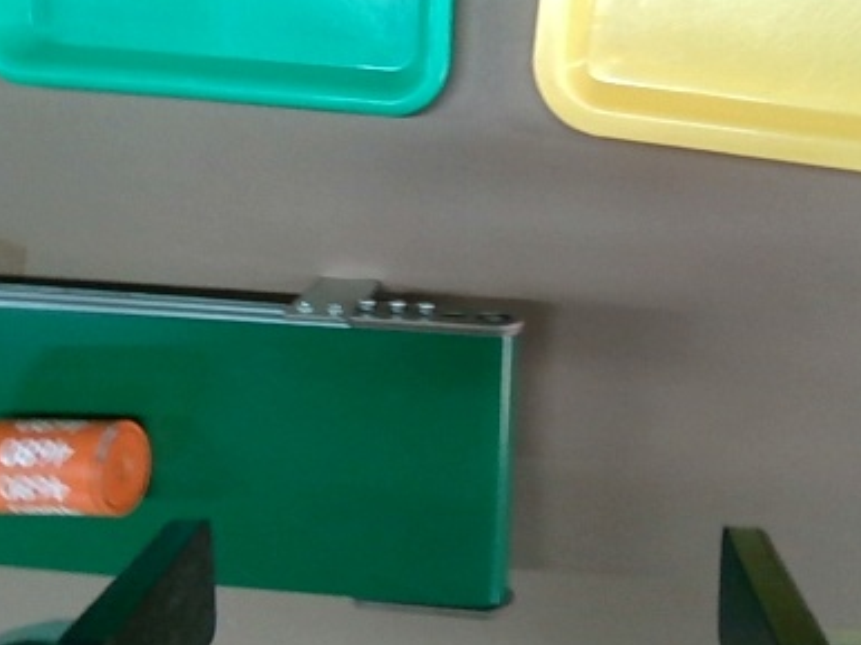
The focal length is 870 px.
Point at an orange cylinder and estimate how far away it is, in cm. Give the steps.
Location: (3, 465)
Edges: (46, 420), (46, 514)
Apparent size = 514 − 420 = 94 px
Physical size ≈ 4.5 cm
Distance from the camera = focal length × physical size ÷ apparent size = 870 × 4.5 ÷ 94 = 41.6 cm
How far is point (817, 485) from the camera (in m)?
0.485
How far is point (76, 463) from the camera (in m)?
0.411
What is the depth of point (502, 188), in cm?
46.2
